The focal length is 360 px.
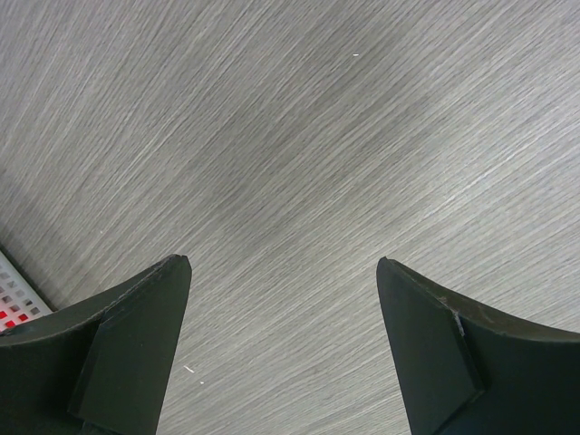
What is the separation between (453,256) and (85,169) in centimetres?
28.8

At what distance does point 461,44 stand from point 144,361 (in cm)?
21.5

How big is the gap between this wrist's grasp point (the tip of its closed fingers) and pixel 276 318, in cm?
14.8

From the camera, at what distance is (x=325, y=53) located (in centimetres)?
21.4

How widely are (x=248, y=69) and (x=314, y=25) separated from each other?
0.161 feet

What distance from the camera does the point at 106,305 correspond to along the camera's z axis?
89 mm

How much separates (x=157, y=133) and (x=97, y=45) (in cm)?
7.4

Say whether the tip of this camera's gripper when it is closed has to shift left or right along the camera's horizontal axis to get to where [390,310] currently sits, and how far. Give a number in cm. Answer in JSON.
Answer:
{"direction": "right", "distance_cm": 4.0}

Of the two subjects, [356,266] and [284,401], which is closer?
[356,266]

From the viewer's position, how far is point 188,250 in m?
0.29

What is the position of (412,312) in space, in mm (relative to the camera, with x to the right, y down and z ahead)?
(37, 28, 107)

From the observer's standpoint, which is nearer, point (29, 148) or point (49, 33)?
point (49, 33)

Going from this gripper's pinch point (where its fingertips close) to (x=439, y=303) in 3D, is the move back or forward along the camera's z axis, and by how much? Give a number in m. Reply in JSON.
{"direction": "back", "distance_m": 0.057}

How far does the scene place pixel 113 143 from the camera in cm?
27.4

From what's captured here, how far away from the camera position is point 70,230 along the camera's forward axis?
31.4 cm

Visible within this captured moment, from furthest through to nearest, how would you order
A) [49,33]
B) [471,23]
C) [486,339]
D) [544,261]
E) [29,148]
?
[29,148]
[49,33]
[544,261]
[471,23]
[486,339]

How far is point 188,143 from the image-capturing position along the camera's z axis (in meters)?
0.26

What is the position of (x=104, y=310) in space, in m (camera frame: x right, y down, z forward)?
(-0.045, 0.022, 0.086)

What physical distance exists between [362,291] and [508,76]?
0.526 ft

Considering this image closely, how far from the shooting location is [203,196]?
0.27m

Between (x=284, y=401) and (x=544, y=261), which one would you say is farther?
(x=284, y=401)

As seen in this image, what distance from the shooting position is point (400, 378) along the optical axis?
121 millimetres

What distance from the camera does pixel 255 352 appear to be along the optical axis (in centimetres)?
30.1

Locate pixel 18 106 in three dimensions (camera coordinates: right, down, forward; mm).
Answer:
(-223, -93, 288)

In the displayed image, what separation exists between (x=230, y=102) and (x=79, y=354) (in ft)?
0.66

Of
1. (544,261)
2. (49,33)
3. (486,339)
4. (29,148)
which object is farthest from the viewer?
(29,148)

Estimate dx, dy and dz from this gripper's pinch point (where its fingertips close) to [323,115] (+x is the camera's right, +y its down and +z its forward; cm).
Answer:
(2.4, -8.4, 7.7)
